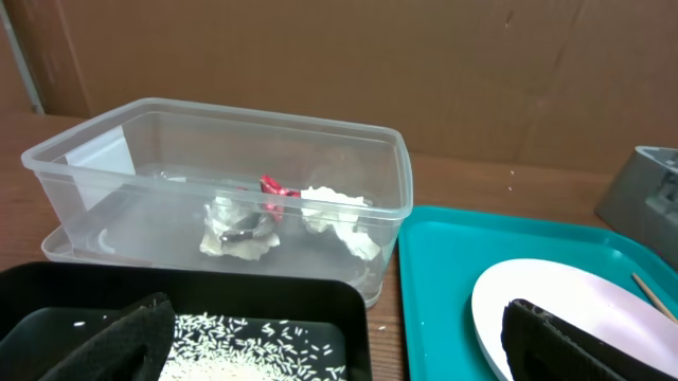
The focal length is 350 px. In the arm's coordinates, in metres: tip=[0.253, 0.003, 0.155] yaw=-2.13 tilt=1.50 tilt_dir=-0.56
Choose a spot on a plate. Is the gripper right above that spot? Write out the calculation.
Plate: at (587, 301)
Going straight down, the gripper lands: below the picture
Error right in the picture ≈ 0.254 m
Error up in the picture ≈ 0.164 m
Picture right, in the arm's axes = (cos(yaw), sin(yaw)) = (cos(-2.13), sin(-2.13)) = (-0.531, -0.848)
Picture up, in the arm's axes = (-sin(yaw), cos(yaw)) = (0.848, -0.531)
Move = error right · picture right + error up · picture up = 0.254 · (-0.531, -0.848) + 0.164 · (0.848, -0.531) = (0.004, -0.302) m
Target = tip + move = (0.253, 0.003) + (0.004, -0.302) = (0.257, -0.299) m
Length of the move = √(0.004² + (-0.302)²) = 0.302 m
Lined up (within 0.02 m)? 0.302 ≥ 0.02, so no
